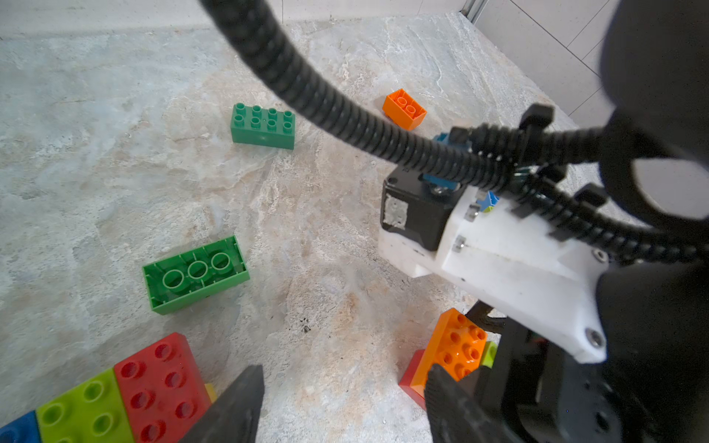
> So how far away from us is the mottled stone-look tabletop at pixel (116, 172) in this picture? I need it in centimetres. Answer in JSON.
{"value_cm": 21.6}
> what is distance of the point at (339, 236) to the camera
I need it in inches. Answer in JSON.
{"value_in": 9.4}
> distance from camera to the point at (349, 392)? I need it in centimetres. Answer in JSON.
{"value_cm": 18.5}
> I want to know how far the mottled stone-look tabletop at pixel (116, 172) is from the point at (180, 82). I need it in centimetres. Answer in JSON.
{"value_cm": 12.4}
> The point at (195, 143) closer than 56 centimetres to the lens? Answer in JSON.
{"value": true}
